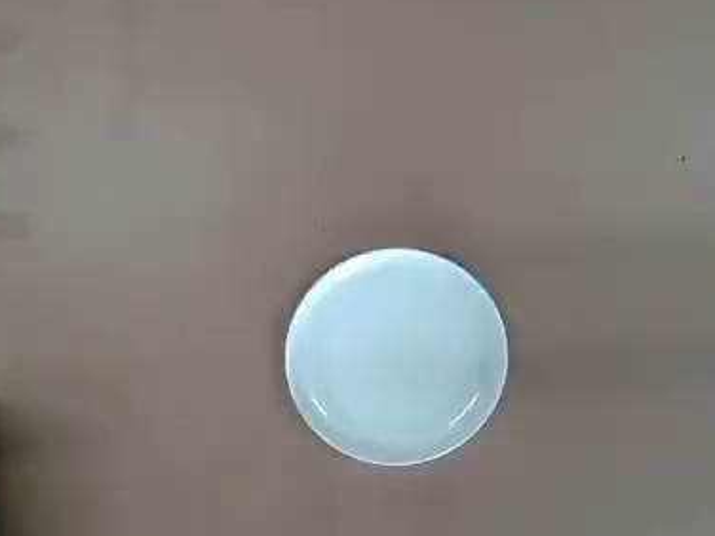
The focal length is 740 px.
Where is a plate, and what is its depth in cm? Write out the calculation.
Position in the image: (398, 352)
Edge pixels: (286, 357), (506, 357)
Span in the image = 506 - 286 = 220 px
Actual span ≈ 18.5 cm
Distance from the camera = focal length × actual span / span in the image = 740 × 18.5 / 220 = 62.2 cm
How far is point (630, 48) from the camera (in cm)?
58.4
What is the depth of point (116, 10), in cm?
59.1
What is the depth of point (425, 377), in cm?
63.2
